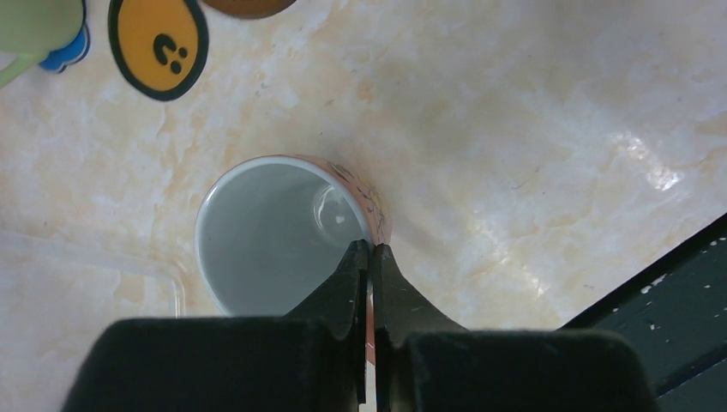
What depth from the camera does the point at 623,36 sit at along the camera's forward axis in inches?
8.43

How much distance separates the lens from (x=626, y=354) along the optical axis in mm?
31

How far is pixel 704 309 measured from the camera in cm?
22.9

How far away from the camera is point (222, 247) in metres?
0.166

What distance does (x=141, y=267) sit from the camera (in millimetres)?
313

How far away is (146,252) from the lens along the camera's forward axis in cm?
30.9

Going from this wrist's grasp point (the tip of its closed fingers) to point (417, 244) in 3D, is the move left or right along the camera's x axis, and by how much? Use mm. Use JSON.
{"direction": "right", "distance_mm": 34}

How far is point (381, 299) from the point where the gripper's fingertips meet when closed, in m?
0.061

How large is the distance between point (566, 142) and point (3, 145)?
17.70 inches

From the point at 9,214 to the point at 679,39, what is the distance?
1.730 ft

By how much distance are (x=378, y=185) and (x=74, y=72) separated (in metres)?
0.261

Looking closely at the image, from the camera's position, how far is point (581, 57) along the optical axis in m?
0.220

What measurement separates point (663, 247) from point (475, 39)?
0.577ft

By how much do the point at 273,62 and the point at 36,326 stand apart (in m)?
0.343

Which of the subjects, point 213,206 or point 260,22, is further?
point 260,22

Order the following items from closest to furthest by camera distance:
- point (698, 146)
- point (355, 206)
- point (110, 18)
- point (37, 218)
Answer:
point (355, 206), point (698, 146), point (110, 18), point (37, 218)

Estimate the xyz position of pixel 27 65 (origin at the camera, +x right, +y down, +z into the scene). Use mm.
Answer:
(-254, -104, 272)

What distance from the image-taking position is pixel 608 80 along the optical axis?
0.721 feet

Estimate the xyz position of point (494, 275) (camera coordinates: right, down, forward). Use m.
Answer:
(0.086, 0.048, 0.255)

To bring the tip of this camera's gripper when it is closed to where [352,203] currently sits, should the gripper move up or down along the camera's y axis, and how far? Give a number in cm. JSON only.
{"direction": "up", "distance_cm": 2.0}

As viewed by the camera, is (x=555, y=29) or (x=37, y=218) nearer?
(x=555, y=29)

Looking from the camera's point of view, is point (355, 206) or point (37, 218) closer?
point (355, 206)

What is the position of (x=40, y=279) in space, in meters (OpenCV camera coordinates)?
(-0.303, 0.067, 0.338)

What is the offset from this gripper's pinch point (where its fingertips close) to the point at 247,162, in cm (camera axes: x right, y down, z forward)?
(-4.8, -3.7, -0.3)

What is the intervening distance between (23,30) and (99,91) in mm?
55

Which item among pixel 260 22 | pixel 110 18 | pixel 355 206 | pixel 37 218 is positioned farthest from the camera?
pixel 37 218

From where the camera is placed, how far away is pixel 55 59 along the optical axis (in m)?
0.290
